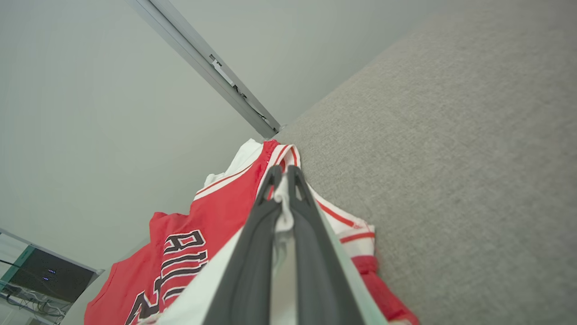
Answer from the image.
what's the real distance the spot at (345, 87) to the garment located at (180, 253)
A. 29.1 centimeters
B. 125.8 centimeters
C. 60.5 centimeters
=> A
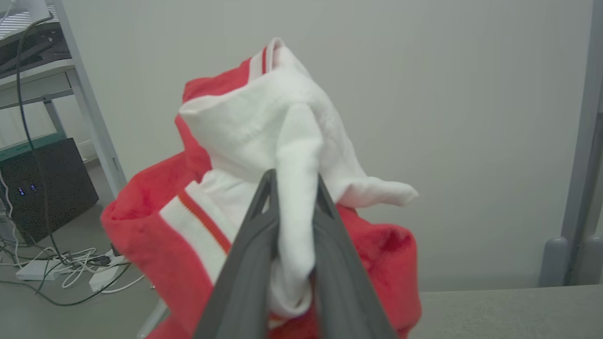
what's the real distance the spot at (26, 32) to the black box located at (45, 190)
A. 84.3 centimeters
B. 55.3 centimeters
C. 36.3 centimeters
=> A
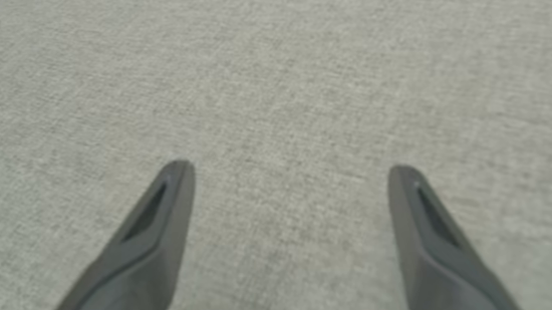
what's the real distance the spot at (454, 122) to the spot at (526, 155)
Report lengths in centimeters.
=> 2.1 centimeters
